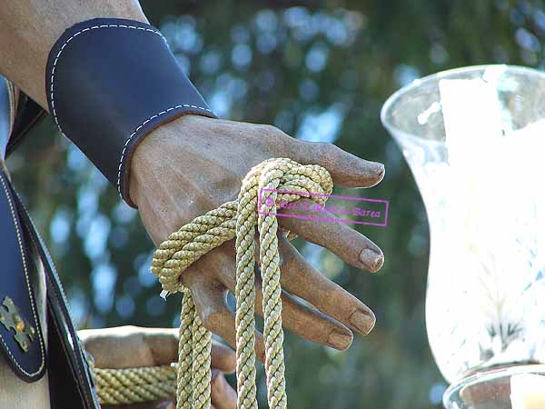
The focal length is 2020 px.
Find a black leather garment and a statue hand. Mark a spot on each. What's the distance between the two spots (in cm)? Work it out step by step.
Black leather garment: at (116, 91), depth ~ 124.1 cm
Statue hand: at (214, 181), depth ~ 119.5 cm
Gap across the image ~ 8.3 cm
Depth gap = 124.1 - 119.5 = 4.6 cm
Total distance = sqrt(gap across the image**2 + depth gap**2) = sqrt(8.3**2 + 4.6**2) = 9.5 cm
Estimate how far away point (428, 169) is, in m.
1.431
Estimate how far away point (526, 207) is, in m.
1.375
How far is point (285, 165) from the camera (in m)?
1.171
